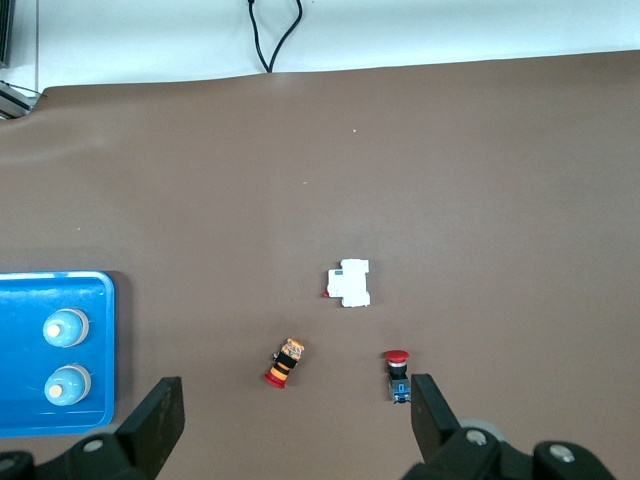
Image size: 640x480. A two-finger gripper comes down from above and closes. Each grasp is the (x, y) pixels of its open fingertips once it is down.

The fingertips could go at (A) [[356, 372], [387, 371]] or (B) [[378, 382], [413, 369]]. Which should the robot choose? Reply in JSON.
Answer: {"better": "B", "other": "finger_hits_object"}

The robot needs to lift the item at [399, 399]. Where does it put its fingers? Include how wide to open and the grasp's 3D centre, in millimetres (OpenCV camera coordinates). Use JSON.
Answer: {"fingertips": [[380, 372], [407, 375]], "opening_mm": 45, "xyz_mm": [120, 221, 645]}

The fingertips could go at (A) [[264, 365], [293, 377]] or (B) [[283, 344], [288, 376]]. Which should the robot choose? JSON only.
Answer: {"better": "A", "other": "too_narrow"}

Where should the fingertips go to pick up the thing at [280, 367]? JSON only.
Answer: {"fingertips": [[272, 352], [299, 368]]}

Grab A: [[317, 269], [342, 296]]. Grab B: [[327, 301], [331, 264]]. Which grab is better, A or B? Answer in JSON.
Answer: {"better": "B", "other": "finger_hits_object"}

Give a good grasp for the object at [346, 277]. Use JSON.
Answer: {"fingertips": [[335, 302], [362, 256]]}

